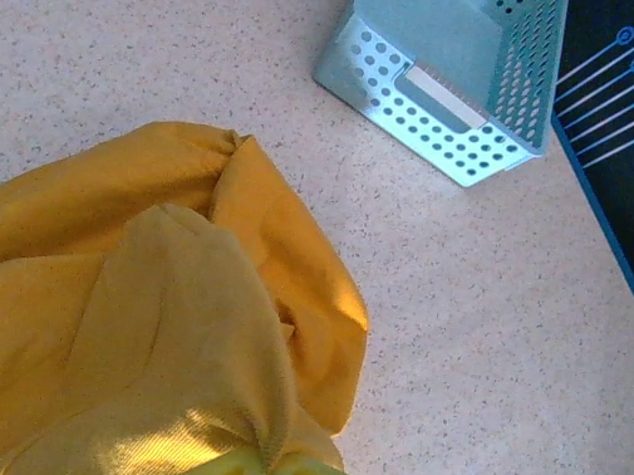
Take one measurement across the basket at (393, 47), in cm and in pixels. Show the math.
True span ≈ 20.9 cm
Edge pixels: (333, 91), (553, 91)
Apparent span = 553 − 333 = 220 px
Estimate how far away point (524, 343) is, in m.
0.466
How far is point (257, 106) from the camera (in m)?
0.414
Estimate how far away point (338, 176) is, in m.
0.430
